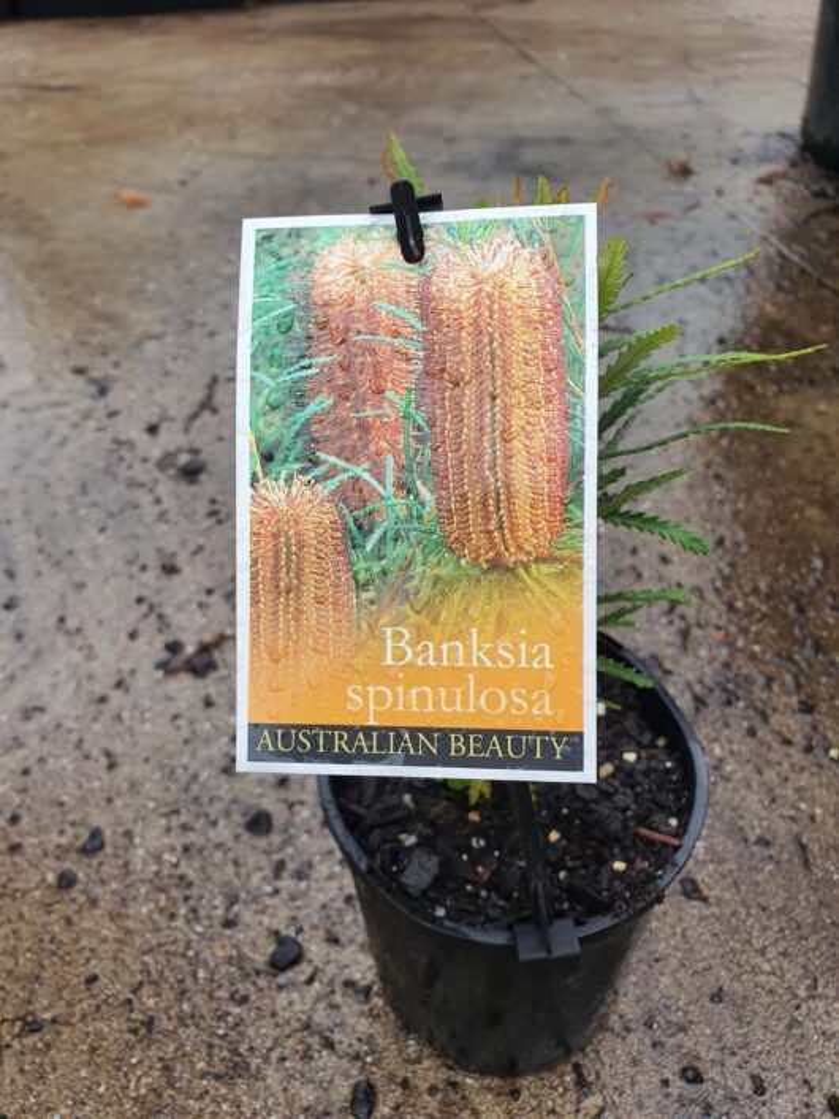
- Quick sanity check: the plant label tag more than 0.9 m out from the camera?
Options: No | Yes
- No
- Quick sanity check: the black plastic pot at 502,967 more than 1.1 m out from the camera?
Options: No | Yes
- No
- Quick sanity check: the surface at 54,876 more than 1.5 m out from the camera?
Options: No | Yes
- No
